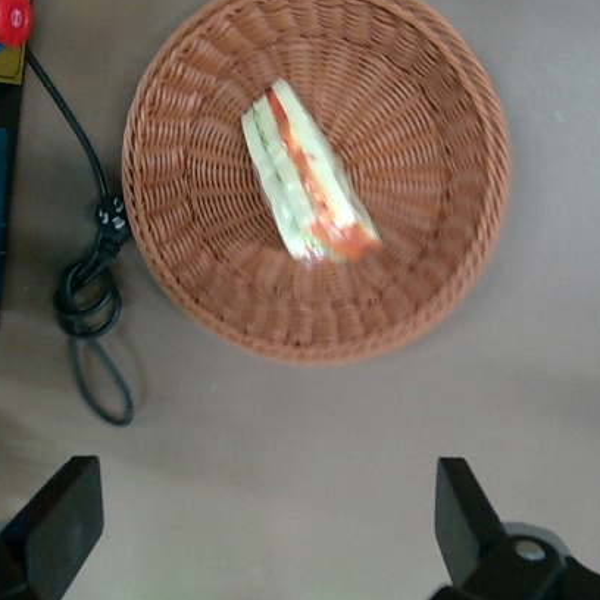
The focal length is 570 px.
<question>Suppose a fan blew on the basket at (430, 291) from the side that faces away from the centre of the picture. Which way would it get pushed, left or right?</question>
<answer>left</answer>
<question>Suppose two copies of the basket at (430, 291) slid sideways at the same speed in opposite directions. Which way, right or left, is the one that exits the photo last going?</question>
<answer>left</answer>
